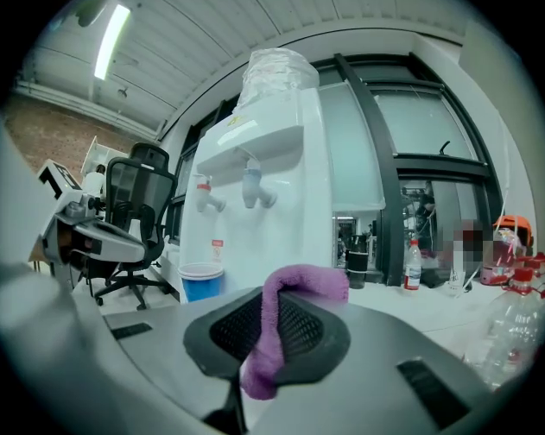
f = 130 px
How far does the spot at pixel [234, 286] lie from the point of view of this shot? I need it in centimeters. That's 19.5 centimeters.
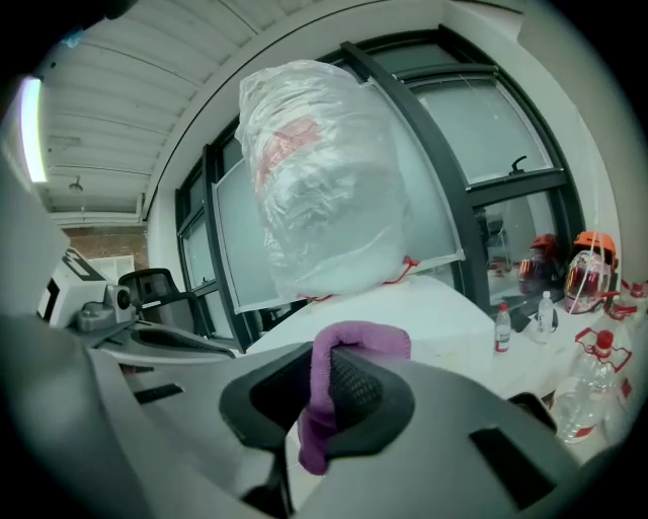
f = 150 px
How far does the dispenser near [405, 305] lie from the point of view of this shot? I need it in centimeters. That's 16.7 centimeters.
